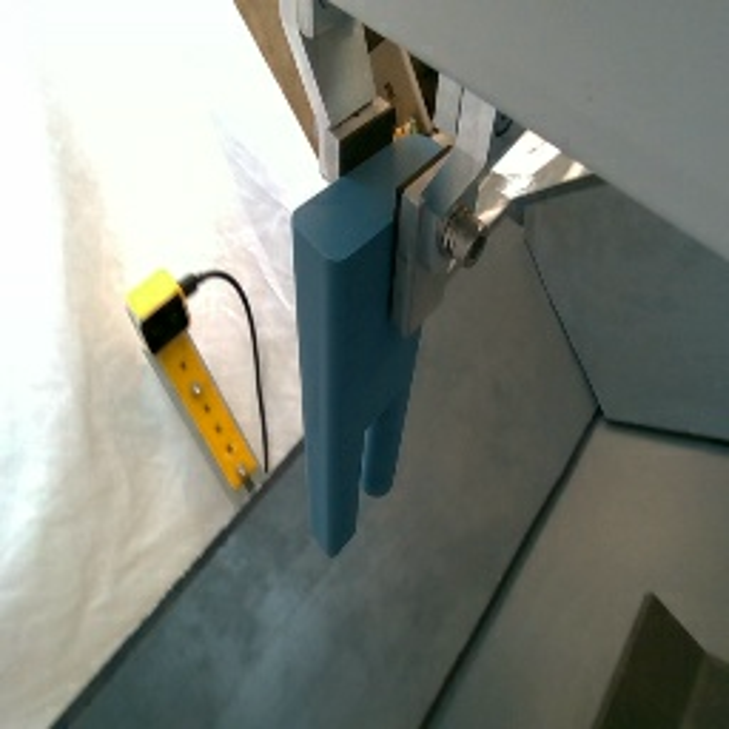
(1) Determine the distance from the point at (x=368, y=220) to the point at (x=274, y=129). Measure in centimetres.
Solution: Looks like 43.9 centimetres.
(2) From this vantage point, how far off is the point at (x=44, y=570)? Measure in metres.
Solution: It's about 0.406 metres away.
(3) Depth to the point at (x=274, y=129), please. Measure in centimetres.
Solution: The point at (x=274, y=129) sits about 50.7 centimetres away.
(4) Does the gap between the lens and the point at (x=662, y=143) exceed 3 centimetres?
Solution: Yes.
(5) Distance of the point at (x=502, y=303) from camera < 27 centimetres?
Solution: No.
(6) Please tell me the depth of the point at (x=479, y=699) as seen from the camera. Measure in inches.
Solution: The depth is 13.8 inches.
